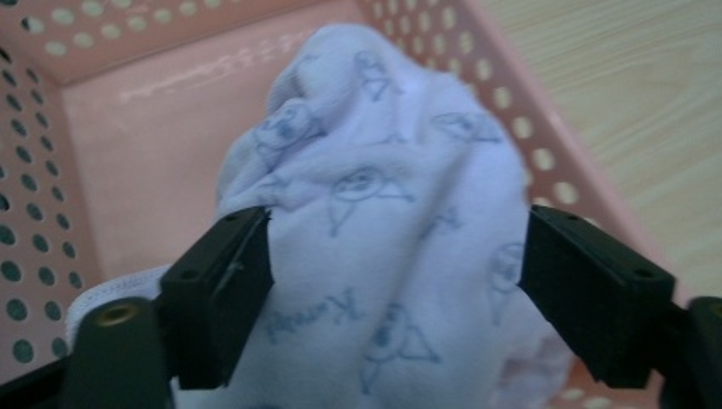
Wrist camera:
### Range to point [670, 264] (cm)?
19.9 centimetres.

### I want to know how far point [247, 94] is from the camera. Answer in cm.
22.3 centimetres.

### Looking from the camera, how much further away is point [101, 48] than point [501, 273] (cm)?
10.8 centimetres.

